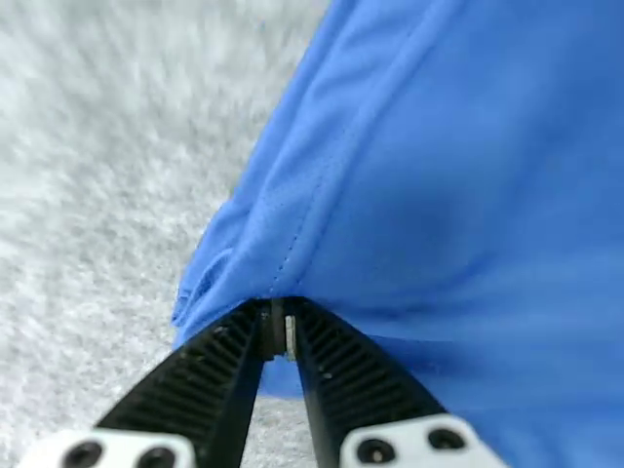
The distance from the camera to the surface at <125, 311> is 132 millimeters.
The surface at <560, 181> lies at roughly 110 millimeters from the camera.
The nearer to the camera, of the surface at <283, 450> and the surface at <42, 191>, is the surface at <42, 191>.
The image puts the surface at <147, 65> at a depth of 96 millimeters.
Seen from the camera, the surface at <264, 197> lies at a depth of 108 millimeters.
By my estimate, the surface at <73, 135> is 104 millimeters from the camera.
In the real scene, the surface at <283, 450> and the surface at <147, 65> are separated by 140 millimeters, point to point.
